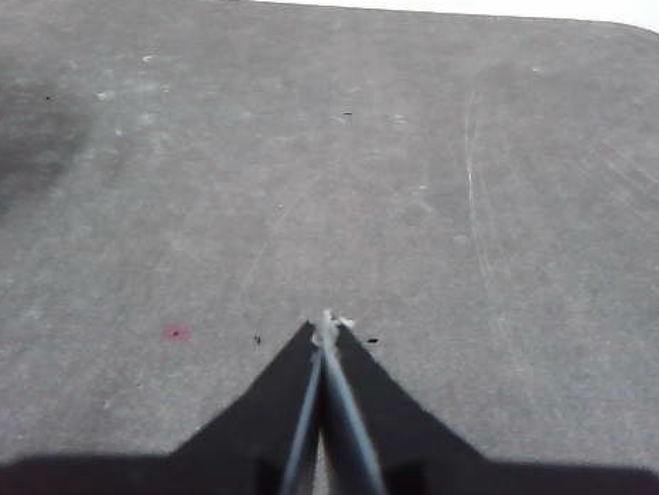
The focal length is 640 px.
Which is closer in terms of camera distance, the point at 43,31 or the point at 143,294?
the point at 143,294

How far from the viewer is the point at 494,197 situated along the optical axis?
40.2 centimetres

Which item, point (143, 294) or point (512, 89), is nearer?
point (143, 294)

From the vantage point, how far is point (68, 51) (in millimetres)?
546

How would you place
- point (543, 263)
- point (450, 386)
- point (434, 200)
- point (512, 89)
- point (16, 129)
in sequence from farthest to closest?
point (512, 89), point (16, 129), point (434, 200), point (543, 263), point (450, 386)

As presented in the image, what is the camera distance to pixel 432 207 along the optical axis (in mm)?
388

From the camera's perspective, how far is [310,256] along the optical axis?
1.121ft

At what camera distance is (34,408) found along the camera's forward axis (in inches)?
10.02

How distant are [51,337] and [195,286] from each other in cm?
6.8

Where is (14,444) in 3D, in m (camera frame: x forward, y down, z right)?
(0.241, 0.073, -0.116)

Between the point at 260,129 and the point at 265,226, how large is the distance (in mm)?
119

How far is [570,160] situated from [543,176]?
0.114 ft

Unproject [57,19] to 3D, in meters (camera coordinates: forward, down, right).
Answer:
(0.610, -0.222, -0.264)

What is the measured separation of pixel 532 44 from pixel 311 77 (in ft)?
0.867

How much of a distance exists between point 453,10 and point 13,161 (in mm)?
510

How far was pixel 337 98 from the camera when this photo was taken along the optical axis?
506 mm

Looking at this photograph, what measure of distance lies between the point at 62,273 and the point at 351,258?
146 millimetres

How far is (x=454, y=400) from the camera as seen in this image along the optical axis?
0.890 feet

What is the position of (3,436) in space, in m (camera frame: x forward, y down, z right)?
(0.244, 0.070, -0.122)

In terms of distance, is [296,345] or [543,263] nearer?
[296,345]

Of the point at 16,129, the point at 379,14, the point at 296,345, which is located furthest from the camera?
the point at 379,14

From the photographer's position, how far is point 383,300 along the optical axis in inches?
12.52

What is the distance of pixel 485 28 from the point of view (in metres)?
0.692
